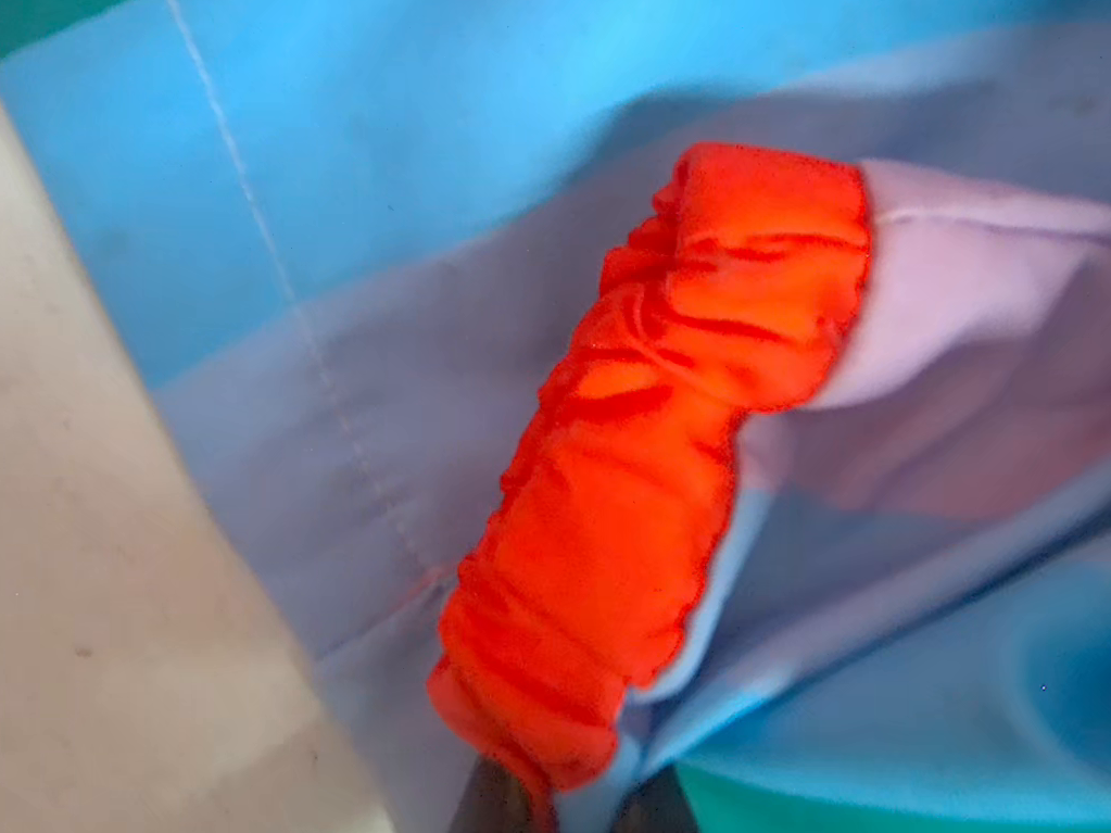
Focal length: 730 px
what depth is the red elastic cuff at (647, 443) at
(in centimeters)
8 cm
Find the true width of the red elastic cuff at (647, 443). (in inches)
1 in
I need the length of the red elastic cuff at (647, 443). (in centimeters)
7 cm
